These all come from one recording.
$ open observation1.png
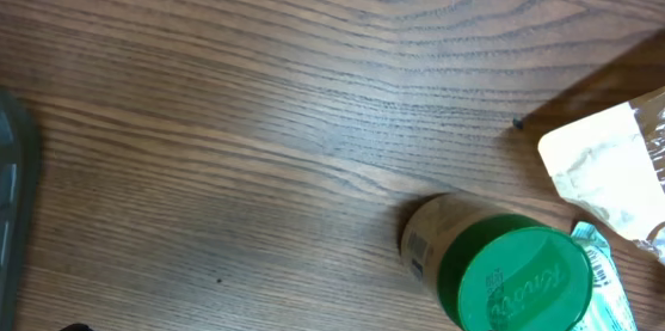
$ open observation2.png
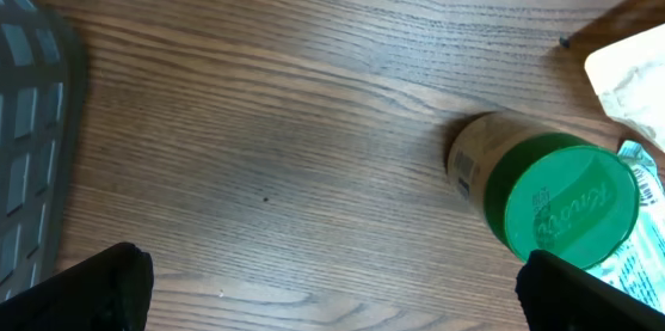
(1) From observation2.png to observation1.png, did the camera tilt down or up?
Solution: up
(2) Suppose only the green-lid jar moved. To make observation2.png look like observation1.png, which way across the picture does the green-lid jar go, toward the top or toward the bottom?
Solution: toward the bottom
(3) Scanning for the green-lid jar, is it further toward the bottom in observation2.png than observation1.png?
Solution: no
